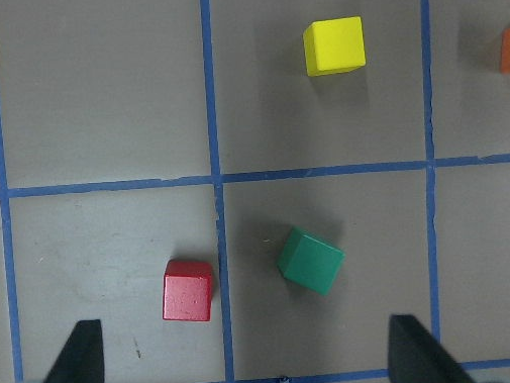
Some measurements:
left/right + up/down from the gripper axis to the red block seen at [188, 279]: left by 3.3 cm; down by 10.0 cm
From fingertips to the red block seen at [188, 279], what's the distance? ~32.5 cm
